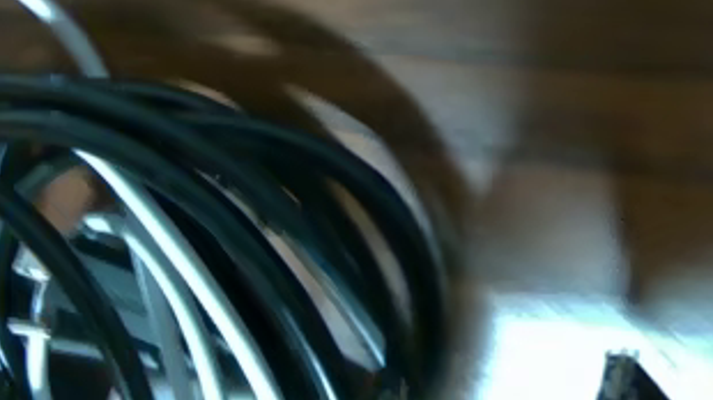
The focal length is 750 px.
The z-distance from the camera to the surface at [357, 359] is 0.123 meters.
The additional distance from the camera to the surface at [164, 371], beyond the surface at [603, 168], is 0.029 meters.
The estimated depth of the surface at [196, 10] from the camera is 0.118 meters.
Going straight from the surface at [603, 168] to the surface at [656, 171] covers 0.007 meters.
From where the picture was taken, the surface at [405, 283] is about 0.116 meters away.
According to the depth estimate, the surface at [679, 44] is 0.091 meters from the camera.
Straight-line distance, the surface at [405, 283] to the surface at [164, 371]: 0.043 meters.
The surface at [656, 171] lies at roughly 0.097 meters from the camera.
